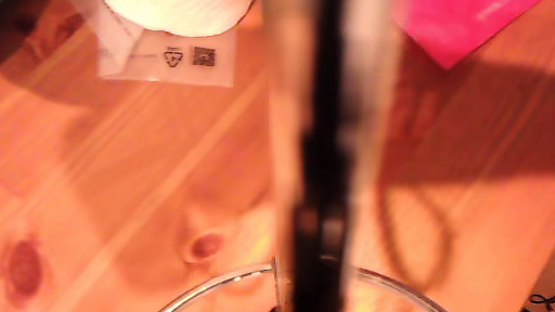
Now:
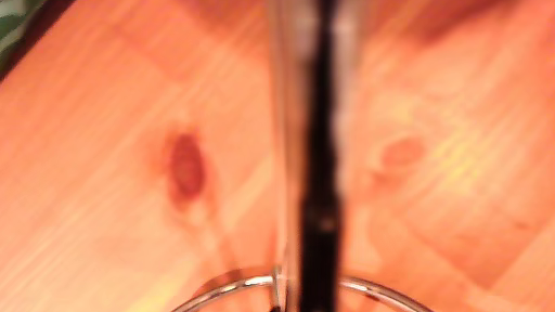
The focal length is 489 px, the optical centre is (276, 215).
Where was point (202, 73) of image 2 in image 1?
[41, 189]
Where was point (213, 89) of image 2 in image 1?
[50, 202]
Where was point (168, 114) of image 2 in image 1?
[8, 224]
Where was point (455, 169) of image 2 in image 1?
[249, 257]
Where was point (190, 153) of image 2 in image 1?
[27, 256]
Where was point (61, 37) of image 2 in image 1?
out of view
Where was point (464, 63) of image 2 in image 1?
[251, 178]
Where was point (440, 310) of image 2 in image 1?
out of view
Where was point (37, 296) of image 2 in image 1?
out of view
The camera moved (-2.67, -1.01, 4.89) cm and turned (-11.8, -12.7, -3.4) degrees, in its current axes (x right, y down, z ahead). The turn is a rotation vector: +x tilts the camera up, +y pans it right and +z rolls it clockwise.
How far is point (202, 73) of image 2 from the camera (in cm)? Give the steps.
In image 1: (41, 189)
Lens distortion: small
Without the rotation = (41, 189) rotated by (11.8, 12.7, 3.4) degrees = (163, 81)
Parallax in x = 163 - 202 = -39 px
Pixels from centre = 163 - 276 = -113 px
Depth = (focal length × move right - pixels from centre × move ahead) / parallax = (489 × (-2.67) - (-113) × 4.89) / (-39) = (-1305.63 - (-552.57)) / (-39) = -753.06 / (-39) = 19.3 cm
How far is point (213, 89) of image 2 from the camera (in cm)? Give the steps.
In image 1: (50, 202)
Lens distortion: small
Without the rotation = (50, 202) rotated by (11.8, 12.7, 3.4) degrees = (171, 94)
Parallax in x = 171 - 213 = -42 px
Pixels from centre = 171 - 276 = -105 px
Depth = (focal length × move right - pixels from centre × move ahead) / parallax = (489 × (-2.67) - (-105) × 4.89) / (-42) = (-1305.63 - (-513.45)) / (-42) = -792.18 / (-42) = 18.9 cm
